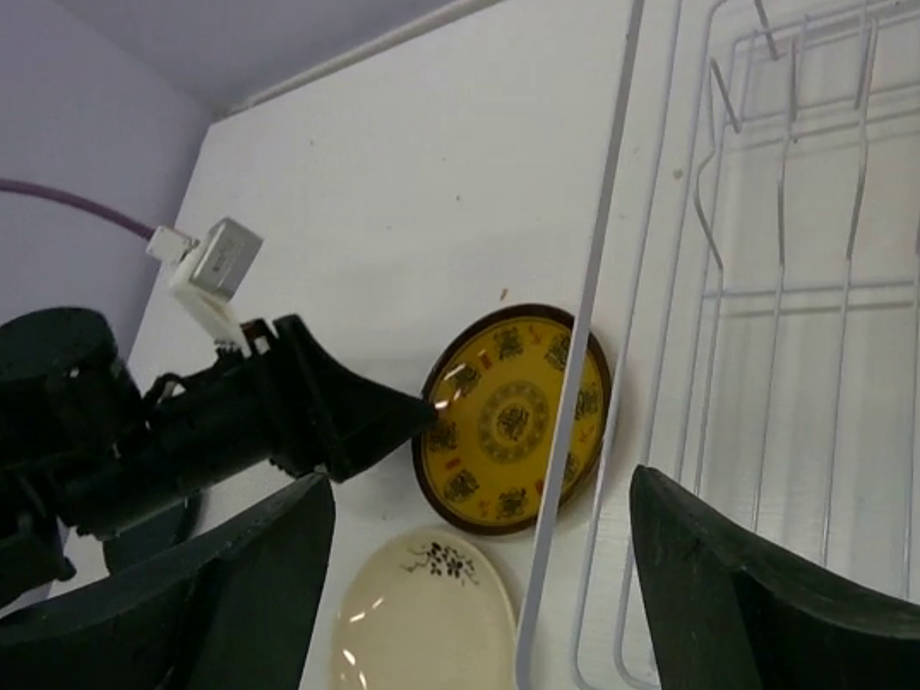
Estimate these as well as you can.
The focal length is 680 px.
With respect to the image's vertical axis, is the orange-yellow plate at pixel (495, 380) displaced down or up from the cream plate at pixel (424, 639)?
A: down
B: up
B

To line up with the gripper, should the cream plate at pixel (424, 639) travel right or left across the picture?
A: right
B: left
A

